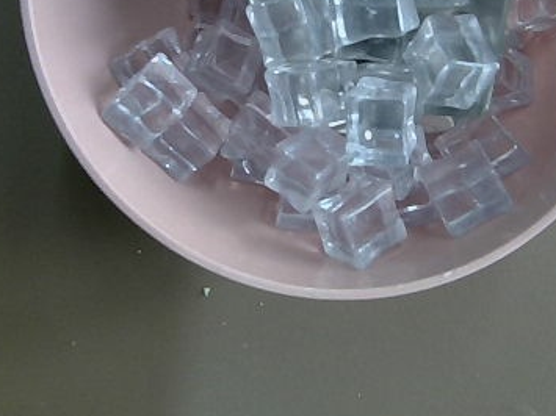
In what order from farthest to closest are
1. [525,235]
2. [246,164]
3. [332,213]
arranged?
1. [246,164]
2. [332,213]
3. [525,235]

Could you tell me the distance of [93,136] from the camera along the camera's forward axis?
239mm

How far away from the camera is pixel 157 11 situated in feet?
0.947

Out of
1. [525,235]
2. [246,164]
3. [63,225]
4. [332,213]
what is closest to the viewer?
[525,235]

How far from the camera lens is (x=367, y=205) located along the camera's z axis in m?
0.248

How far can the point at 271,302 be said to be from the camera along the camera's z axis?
0.335m

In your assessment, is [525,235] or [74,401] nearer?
[525,235]

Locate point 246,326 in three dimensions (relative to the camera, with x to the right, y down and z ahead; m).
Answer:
(-0.014, 0.054, 0.336)

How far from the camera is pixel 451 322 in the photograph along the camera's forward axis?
33.4 cm

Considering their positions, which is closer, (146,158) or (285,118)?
(285,118)

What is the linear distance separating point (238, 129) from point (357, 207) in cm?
5.5

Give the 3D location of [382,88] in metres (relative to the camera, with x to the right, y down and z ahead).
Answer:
(0.035, -0.039, 0.235)

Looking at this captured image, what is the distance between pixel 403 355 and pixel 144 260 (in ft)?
0.413

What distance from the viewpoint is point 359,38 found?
22.9cm

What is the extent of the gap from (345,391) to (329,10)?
0.609ft

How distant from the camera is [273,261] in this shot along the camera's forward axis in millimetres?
249

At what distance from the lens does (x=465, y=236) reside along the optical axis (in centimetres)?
24.8

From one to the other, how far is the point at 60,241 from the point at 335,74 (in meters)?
0.162

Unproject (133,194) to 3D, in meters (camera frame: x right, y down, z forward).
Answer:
(-0.047, -0.004, 0.238)

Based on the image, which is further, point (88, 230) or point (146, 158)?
point (88, 230)

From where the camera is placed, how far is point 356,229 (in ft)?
0.819

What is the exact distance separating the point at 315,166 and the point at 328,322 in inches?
4.48

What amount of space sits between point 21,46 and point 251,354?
0.566 ft
